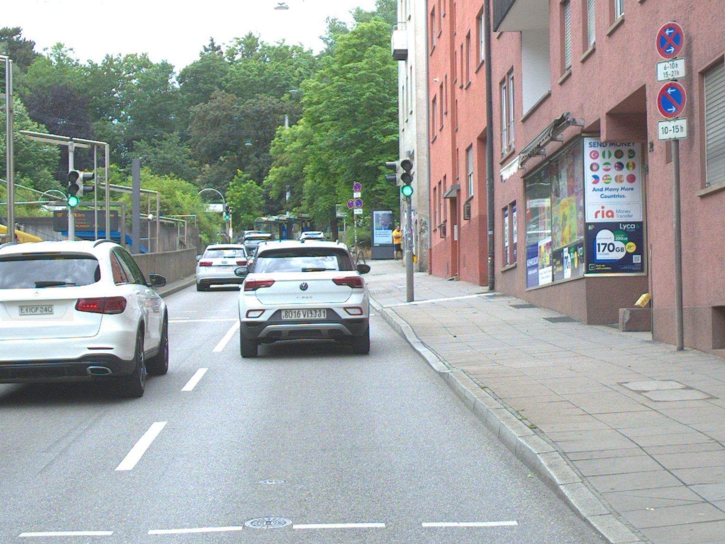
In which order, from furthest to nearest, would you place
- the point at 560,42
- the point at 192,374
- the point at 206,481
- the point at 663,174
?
1. the point at 560,42
2. the point at 663,174
3. the point at 192,374
4. the point at 206,481

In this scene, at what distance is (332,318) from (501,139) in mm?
20084

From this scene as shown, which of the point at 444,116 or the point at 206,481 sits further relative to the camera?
the point at 444,116

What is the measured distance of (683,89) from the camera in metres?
18.2

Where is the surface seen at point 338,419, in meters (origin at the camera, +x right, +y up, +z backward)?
(-0.22, -1.32, -14.62)

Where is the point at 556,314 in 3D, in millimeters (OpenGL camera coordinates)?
(3347, -726, -27907)

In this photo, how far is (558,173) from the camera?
2923 centimetres

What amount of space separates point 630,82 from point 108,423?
10451mm

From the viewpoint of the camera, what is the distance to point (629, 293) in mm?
24828

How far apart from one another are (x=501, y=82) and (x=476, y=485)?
28295mm

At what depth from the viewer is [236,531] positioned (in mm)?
9003

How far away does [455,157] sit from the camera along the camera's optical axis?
50.3 meters

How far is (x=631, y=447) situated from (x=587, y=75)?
50.8 feet

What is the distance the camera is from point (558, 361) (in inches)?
747

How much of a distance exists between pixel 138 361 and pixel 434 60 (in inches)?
1800

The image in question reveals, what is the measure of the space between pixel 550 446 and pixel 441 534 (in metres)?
2.57

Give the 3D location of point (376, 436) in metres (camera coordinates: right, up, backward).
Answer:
(0.11, -1.33, -13.22)

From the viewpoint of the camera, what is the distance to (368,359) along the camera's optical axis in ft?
70.6

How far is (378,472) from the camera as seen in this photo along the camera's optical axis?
1126cm

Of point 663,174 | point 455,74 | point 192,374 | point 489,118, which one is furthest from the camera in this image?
point 455,74

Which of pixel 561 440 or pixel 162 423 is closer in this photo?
pixel 561 440

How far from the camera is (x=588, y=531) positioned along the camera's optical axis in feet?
29.0

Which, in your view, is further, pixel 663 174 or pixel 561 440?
pixel 663 174
